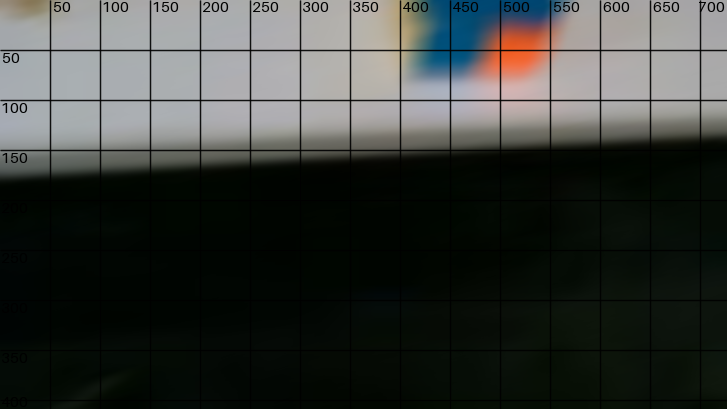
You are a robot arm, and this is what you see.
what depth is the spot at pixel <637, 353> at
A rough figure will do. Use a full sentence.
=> In camera coordinates, the spot at pixel <637, 353> has a depth of 258 millimeters.
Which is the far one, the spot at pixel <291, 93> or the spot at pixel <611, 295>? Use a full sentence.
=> In terms of distance to the camera, between the spot at pixel <291, 93> and the spot at pixel <611, 295> the larger belongs to the spot at pixel <611, 295>.
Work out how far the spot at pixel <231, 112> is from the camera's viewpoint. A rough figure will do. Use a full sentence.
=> The camera is separated from the spot at pixel <231, 112> by 199 millimeters.
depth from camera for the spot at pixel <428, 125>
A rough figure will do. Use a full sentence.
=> In this image, the depth of the spot at pixel <428, 125> is roughly 205 millimeters.
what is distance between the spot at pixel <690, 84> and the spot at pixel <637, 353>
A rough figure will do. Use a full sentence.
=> The vector from the spot at pixel <690, 84> to the spot at pixel <637, 353> has a length of 127 millimeters.
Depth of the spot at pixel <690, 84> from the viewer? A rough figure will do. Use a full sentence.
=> Seen from the camera, the spot at pixel <690, 84> lies at a depth of 233 millimeters.
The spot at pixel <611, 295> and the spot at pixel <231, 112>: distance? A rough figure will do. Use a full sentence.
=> The spot at pixel <231, 112> lies at a distance from the spot at pixel <611, 295> of about 203 millimeters.
